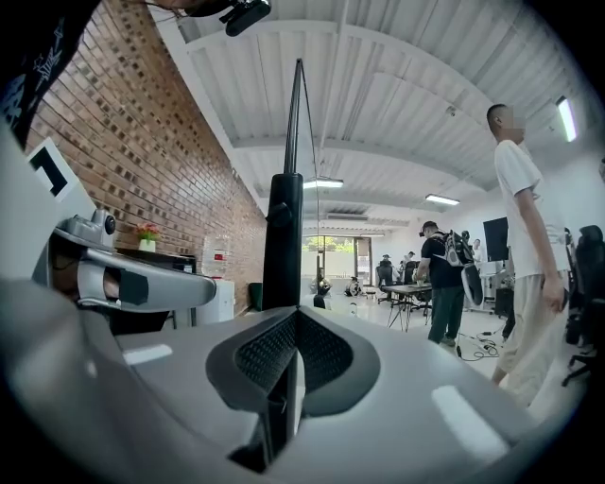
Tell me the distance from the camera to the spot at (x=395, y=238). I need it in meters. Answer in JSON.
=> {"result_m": 3.91}
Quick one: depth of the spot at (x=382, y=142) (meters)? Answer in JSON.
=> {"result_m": 1.64}
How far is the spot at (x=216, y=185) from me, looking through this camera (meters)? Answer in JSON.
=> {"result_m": 1.38}
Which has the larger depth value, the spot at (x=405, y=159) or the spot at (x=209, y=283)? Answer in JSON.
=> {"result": "spot at (x=405, y=159)"}
